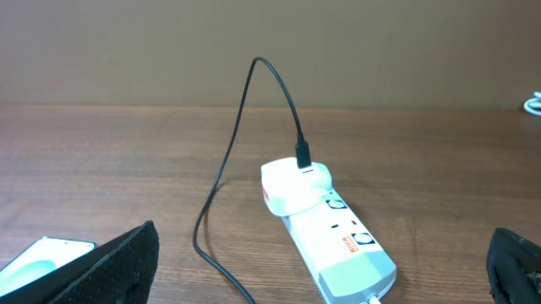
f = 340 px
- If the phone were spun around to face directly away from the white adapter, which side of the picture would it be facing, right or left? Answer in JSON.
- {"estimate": "left"}
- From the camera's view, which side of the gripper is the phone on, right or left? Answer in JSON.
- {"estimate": "left"}
